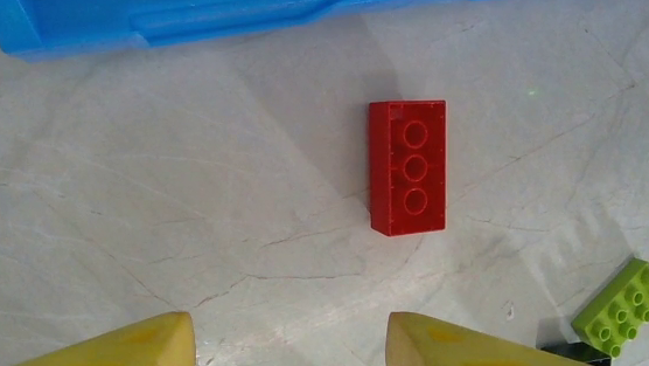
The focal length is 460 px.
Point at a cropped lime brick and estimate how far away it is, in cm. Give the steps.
Pixel: (611, 320)
Edge pixels: (602, 288), (641, 325)
Apparent size = sqrt((641 - 602)**2 + (325 - 288)**2) = 54 px
True size ~ 3.4 cm
Depth = focal length * true size / apparent size = 460 * 3.4 / 54 = 29.0 cm
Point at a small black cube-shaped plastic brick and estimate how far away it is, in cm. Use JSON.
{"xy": [581, 352], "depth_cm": 27.3}
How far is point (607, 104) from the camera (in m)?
0.278
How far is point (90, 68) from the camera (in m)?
0.194
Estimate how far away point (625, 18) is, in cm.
27.6
